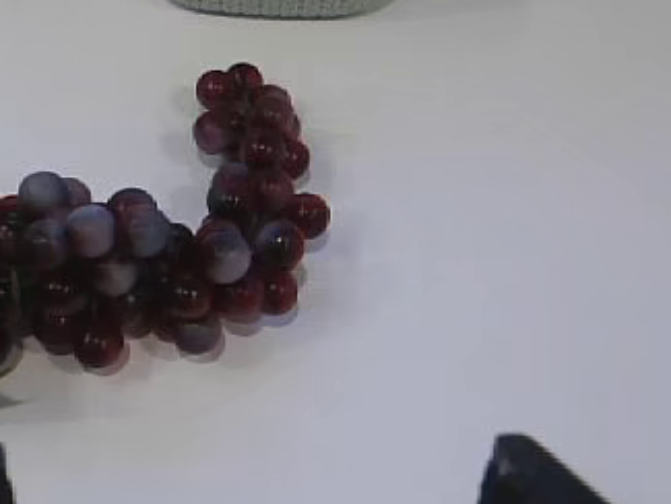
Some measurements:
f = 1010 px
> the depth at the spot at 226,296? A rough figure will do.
The spot at 226,296 sits about 36 centimeters away.
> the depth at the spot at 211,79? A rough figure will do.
The spot at 211,79 sits about 45 centimeters away.
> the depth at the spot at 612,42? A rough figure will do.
The spot at 612,42 sits about 52 centimeters away.
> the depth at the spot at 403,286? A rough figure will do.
The spot at 403,286 sits about 42 centimeters away.
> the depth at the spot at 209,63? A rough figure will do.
The spot at 209,63 sits about 49 centimeters away.
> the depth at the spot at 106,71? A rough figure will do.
The spot at 106,71 sits about 48 centimeters away.
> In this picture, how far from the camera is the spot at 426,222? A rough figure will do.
Roughly 44 centimeters.
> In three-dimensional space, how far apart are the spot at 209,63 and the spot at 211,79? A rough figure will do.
Somewhere around 4 centimeters.
